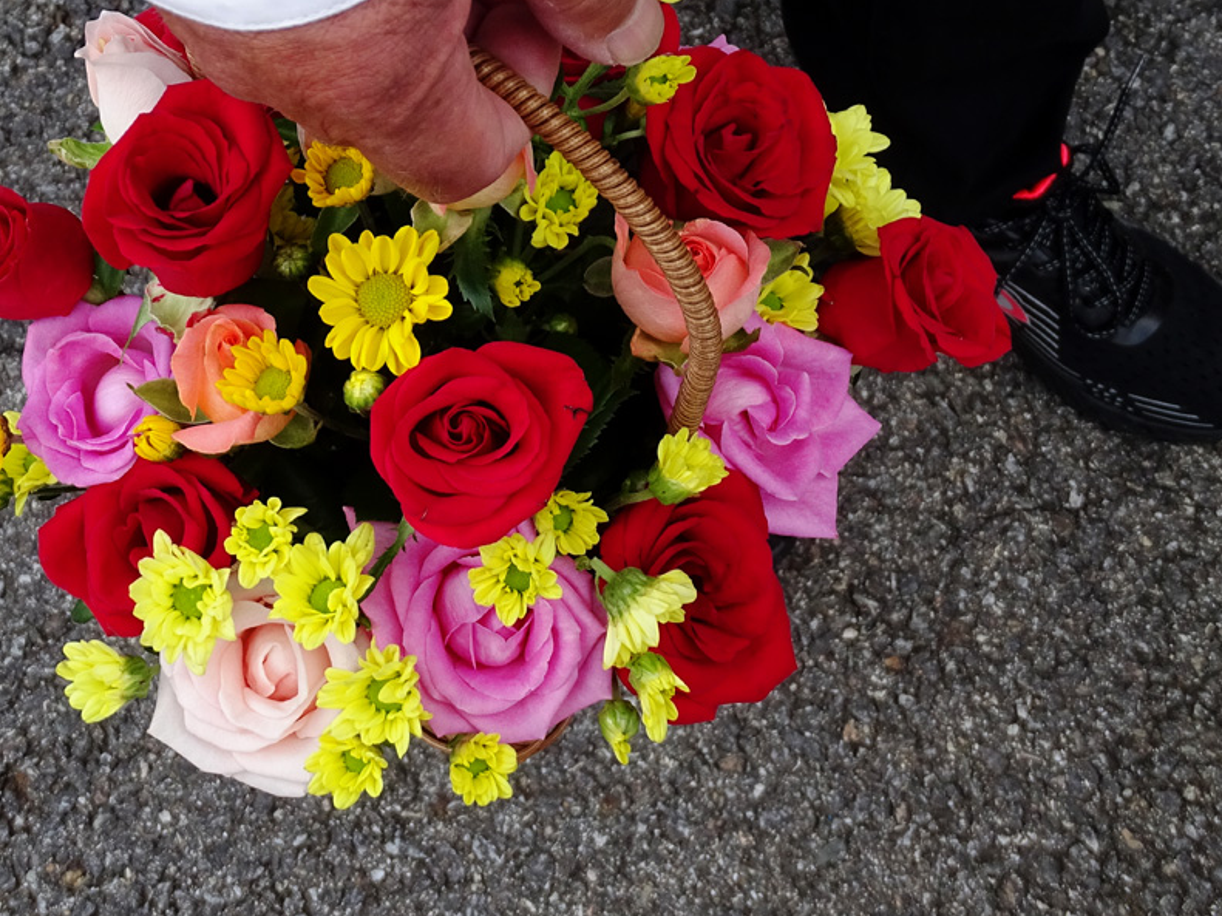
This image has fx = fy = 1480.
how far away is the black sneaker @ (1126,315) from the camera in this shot 25.8 in.
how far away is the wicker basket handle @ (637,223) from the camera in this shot 13.8 in.
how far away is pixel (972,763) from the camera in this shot 24.7 in.
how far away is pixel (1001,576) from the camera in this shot 25.6 in.
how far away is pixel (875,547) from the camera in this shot 26.0 in.
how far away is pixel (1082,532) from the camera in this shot 25.7 in.
